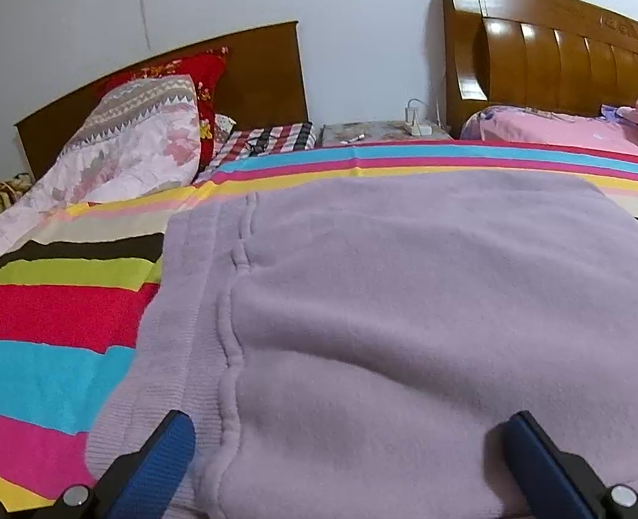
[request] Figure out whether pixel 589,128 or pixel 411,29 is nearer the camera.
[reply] Pixel 589,128
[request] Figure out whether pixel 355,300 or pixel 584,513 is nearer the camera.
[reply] Pixel 584,513
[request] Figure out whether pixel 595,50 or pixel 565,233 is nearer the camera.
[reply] Pixel 565,233
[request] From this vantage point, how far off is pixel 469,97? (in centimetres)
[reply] Approximately 136.0cm
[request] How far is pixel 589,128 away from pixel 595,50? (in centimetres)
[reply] Approximately 56.7cm
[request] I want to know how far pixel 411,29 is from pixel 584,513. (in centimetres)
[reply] Approximately 170.9cm
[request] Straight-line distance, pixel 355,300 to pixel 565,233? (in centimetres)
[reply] Approximately 12.9cm
